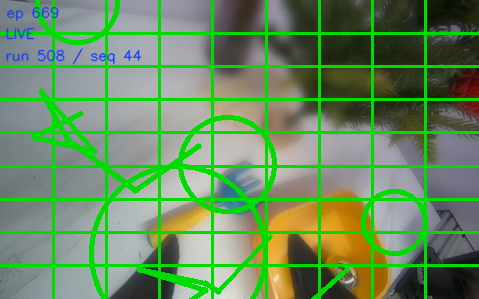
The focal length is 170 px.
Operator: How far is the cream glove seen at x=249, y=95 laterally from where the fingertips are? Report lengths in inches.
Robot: right by 1.2 inches
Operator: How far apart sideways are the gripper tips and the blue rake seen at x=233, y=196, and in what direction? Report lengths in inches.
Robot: left by 0.2 inches
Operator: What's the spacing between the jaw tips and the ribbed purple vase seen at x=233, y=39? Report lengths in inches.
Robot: 14.1 inches
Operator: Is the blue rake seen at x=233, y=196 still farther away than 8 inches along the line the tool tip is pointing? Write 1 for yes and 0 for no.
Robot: 0
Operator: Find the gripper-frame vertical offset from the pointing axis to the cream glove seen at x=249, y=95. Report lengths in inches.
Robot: up by 0.4 inches
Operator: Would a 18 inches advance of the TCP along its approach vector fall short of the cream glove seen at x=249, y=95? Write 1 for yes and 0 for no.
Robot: 0
